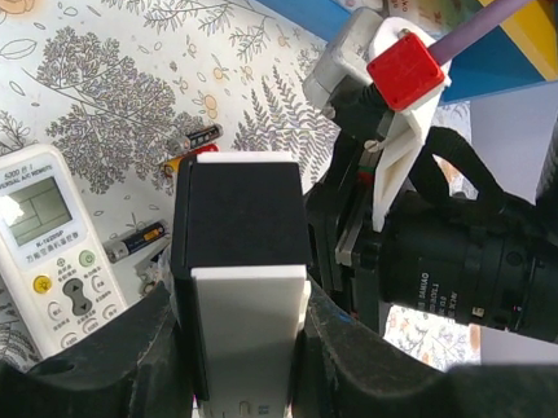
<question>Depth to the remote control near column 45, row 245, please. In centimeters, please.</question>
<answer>22.4</answer>
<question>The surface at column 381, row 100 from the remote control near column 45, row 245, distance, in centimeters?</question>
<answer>15.8</answer>
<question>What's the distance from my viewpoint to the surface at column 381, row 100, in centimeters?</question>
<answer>17.7</answer>
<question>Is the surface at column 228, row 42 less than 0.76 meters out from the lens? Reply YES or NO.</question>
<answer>YES</answer>
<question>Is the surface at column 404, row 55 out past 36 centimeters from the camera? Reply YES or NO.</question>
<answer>NO</answer>
